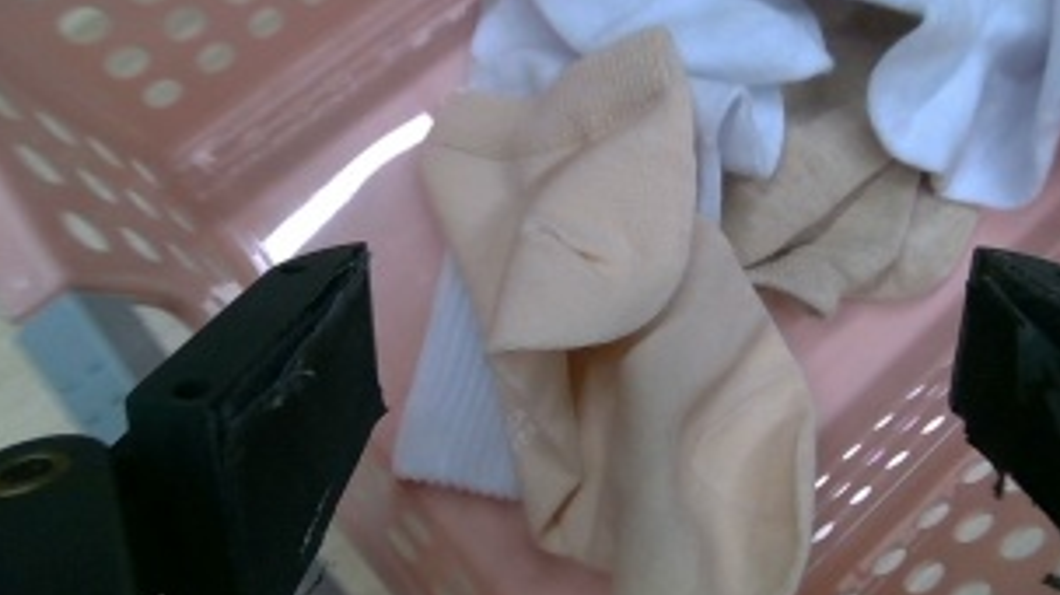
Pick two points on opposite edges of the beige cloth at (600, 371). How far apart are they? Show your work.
True size ≈ 6.0 cm
Endpoints: (504, 405), (765, 314)
Apparent size = √((765 − 504)² + (405 − 314)²) = 276 px
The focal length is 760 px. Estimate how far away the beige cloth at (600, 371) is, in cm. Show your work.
Distance from the camera = focal length × true size ÷ apparent size = 760 × 6.0 ÷ 276 = 16.5 cm
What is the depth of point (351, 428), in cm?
9.2
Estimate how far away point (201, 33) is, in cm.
17.5
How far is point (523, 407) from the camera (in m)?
0.159
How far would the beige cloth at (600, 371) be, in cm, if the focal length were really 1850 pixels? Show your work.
Distance from the camera = focal length × true size ÷ apparent size = 1850 × 6.0 ÷ 276 = 40.2 cm
